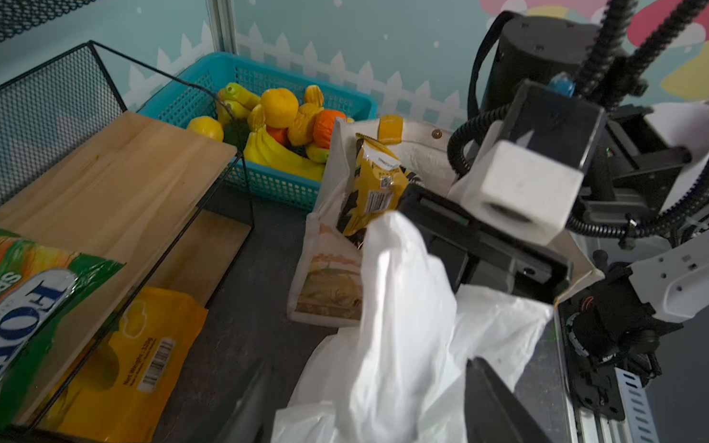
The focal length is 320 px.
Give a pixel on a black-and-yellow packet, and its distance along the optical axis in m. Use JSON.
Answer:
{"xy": [374, 186], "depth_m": 0.370}

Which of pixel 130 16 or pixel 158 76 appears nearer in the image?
pixel 130 16

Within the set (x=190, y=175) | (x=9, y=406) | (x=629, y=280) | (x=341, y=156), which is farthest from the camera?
(x=629, y=280)

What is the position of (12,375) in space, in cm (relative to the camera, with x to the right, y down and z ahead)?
(-22.2, 9.3, 22.9)

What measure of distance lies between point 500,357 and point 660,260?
14.82 inches

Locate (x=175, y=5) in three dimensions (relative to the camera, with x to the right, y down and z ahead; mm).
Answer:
(-299, -341, 526)

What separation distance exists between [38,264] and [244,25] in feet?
1.790

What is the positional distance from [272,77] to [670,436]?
0.839m

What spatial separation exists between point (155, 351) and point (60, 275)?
12.3 centimetres

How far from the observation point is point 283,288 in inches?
19.25

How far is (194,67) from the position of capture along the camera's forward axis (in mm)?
598

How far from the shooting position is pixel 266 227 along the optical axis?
21.38 inches

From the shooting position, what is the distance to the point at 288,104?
1.813 feet

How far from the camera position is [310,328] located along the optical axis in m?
0.463

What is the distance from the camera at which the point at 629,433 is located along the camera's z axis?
44.3 centimetres

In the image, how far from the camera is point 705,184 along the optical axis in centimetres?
16.3

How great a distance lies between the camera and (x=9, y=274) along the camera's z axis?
25.4cm

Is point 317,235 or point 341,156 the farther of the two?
point 341,156
